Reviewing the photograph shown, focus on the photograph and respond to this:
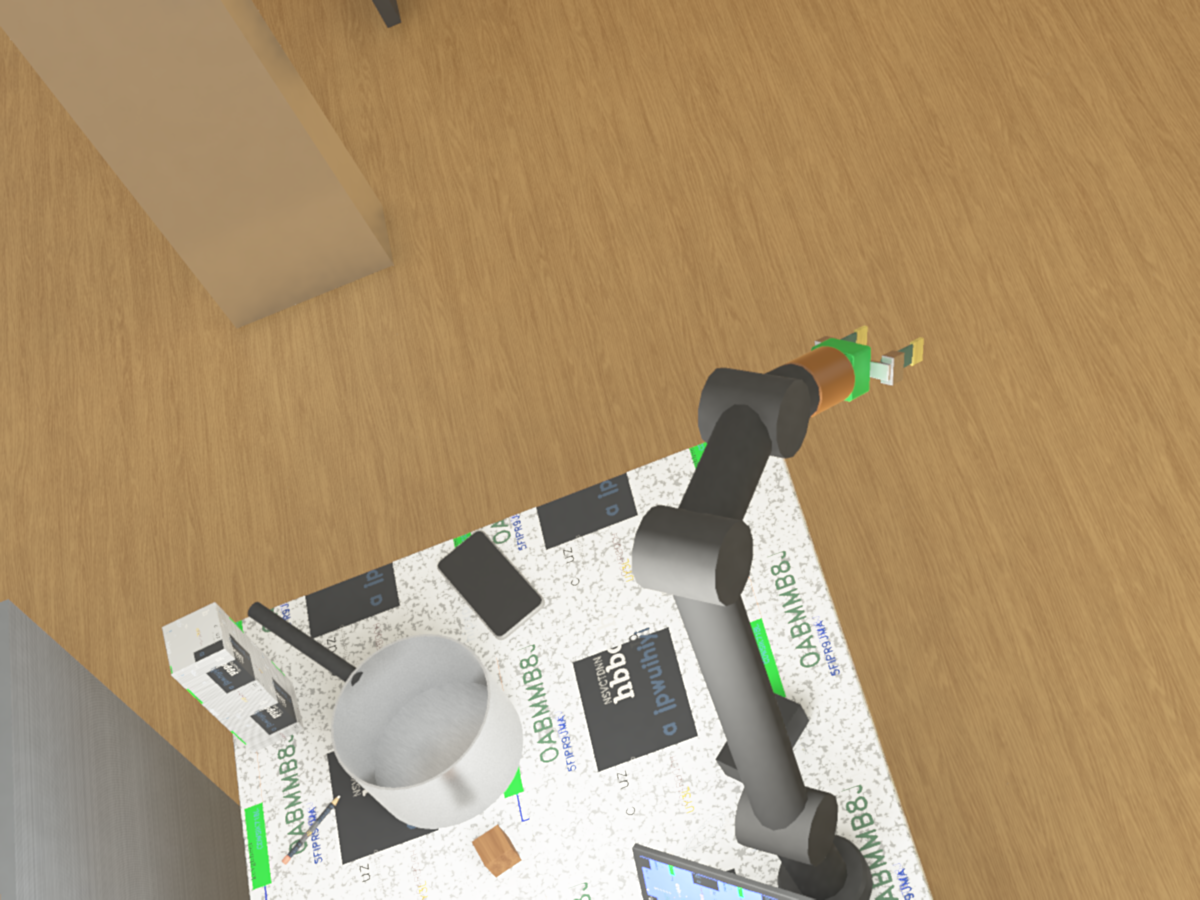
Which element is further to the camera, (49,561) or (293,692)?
(49,561)

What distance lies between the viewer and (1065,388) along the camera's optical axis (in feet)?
10.505

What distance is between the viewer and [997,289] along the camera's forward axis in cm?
335.2

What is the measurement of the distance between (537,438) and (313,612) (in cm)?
92.8

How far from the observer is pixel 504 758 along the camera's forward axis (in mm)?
2374

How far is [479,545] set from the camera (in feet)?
8.530

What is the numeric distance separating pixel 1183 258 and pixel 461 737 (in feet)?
4.958

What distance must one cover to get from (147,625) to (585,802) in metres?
1.432

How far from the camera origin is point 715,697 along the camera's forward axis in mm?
1881

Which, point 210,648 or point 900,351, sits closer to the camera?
point 900,351

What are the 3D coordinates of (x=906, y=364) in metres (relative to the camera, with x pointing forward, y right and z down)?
(2.060, 0.308, -0.086)

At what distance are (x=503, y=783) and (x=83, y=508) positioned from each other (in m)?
1.636

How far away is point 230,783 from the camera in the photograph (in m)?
3.310

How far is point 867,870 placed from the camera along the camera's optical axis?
7.093ft

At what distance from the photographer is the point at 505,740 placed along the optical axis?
2371mm

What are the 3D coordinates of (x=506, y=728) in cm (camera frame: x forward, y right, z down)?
(237.5, -10.8, 32.3)

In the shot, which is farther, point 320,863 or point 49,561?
point 49,561
